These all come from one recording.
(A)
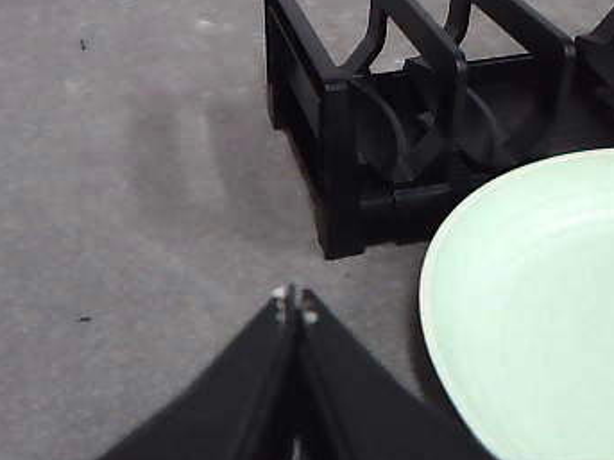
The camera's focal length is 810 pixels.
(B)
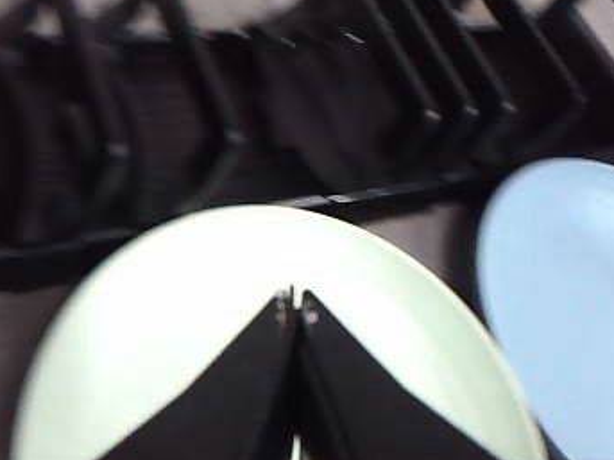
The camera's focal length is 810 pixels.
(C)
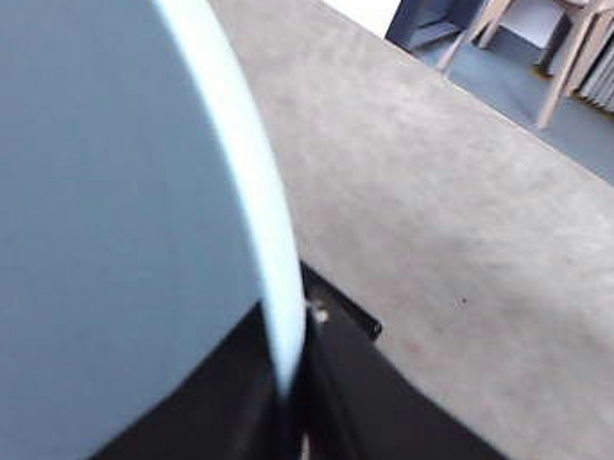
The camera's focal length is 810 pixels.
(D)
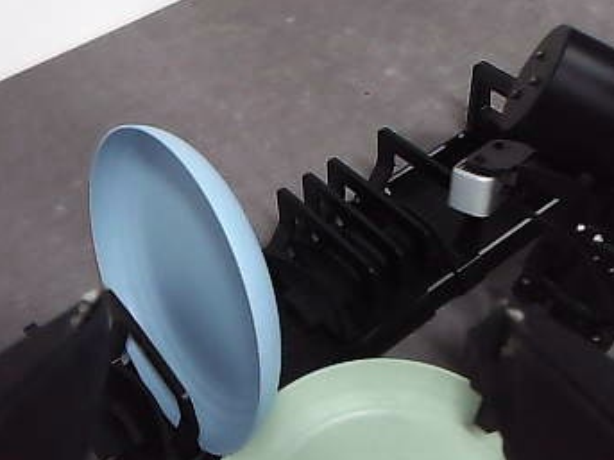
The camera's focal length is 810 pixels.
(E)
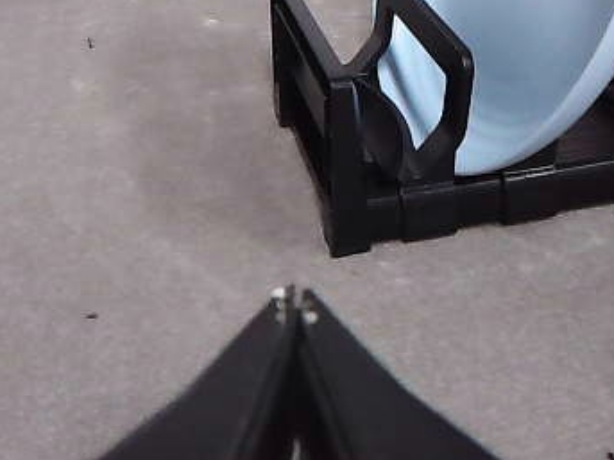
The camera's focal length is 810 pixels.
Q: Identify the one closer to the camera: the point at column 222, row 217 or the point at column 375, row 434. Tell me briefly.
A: The point at column 375, row 434.
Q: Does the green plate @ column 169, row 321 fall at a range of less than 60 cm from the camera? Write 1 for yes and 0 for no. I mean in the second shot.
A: 1
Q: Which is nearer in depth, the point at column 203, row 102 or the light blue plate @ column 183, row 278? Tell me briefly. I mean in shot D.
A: The light blue plate @ column 183, row 278.
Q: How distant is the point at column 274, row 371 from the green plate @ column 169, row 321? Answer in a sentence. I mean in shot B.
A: That's roughly 22.9 cm.
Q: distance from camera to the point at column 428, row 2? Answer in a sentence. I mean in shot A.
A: It's 53.3 cm away.
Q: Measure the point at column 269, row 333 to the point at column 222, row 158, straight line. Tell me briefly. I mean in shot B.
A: Just about 18.4 cm.
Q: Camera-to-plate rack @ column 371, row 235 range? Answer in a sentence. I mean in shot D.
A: The depth is 54.0 cm.
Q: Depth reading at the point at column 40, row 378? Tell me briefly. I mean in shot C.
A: Maybe 17.7 cm.
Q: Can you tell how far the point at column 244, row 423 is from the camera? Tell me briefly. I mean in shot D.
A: Maybe 47.0 cm.
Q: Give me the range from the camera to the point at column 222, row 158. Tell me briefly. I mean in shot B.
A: Approximately 29.2 cm.
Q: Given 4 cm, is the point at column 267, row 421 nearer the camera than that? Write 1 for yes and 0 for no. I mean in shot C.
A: 0
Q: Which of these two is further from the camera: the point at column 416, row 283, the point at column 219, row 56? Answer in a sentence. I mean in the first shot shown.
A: The point at column 219, row 56 is more distant.
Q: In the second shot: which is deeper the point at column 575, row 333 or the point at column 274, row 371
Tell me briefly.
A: Looks like the point at column 575, row 333.
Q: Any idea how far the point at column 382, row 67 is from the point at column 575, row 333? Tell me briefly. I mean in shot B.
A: Close to 16.6 cm.
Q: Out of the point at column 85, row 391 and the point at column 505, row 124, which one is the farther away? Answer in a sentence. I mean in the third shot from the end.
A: My answer is the point at column 505, row 124.
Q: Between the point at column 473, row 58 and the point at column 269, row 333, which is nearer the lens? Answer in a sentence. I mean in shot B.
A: The point at column 269, row 333 is closest.
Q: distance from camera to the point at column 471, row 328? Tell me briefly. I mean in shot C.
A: Around 63.8 cm.
